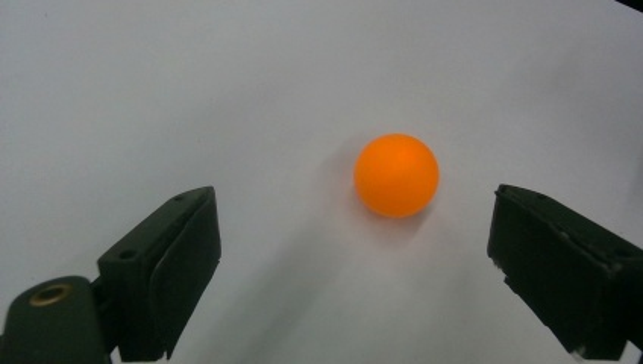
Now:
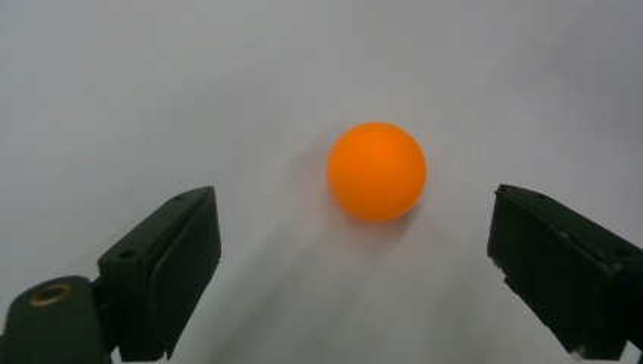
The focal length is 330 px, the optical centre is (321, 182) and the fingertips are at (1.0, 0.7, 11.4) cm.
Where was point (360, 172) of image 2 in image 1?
[383, 175]
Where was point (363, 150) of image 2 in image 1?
[386, 158]
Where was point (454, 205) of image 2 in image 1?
[461, 207]
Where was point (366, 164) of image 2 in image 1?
[388, 169]
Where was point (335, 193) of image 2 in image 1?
[361, 194]
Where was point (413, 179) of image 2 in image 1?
[427, 183]
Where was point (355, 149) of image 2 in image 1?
[378, 157]
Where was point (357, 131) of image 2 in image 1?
[381, 141]
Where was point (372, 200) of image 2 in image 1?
[392, 200]
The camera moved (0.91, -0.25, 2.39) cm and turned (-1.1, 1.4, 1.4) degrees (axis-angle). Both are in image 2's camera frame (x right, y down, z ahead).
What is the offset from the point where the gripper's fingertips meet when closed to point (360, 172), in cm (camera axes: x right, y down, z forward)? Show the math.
Match in image 1: (383, 175)
Lens distortion: small, but the point shifts too little to triangulate reliably
Depth ≈ 12.0 cm
Right of the camera = (x − centre x) × depth ÷ focal length = (360 − 321) × 12.0 ÷ 330 = 1.4 cm
Down from the camera = (y − centre y) × depth ÷ focal length = (172 − 182) × 12.0 ÷ 330 = -0.4 cm
From the fingertips = (right, down, depth) − fingertips = (1.4, -0.4, 12.0) − (1.0, 0.7, 11.4) = (0.4, -1.1, 0.6) cm
Between the fingers? maybe
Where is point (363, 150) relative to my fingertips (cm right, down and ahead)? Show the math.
Match in image 1: (386, 158)
Lens distortion: small, but the point shifts too little to triangulate reliably
Depth ≈ 12.0 cm
Right of the camera = (x − centre x) × depth ÷ focal length = (363 − 321) × 12.0 ÷ 330 = 1.5 cm
Down from the camera = (y − centre y) × depth ÷ focal length = (150 − 182) × 12.0 ÷ 330 = -1.2 cm
From the fingertips = (right, down, depth) − fingertips = (1.5, -1.2, 12.0) − (1.0, 0.7, 11.4) = (0.5, -1.9, 0.6) cm
Between the fingers? maybe
